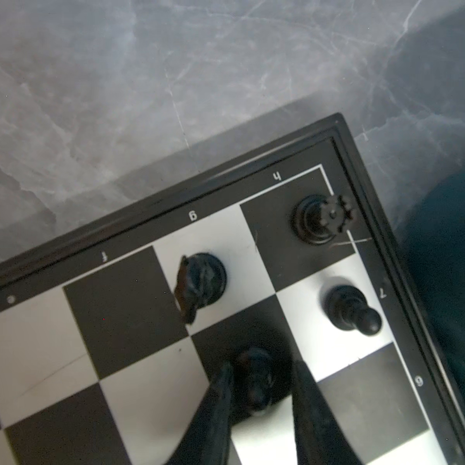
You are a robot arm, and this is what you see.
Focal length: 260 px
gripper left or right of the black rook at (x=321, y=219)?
left
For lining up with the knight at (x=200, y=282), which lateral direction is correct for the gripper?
left
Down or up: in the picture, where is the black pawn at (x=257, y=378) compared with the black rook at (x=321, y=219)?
down
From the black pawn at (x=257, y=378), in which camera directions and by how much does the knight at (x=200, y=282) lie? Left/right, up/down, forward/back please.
1.6 centimetres to the left / 3.1 centimetres up / 1.0 centimetres back
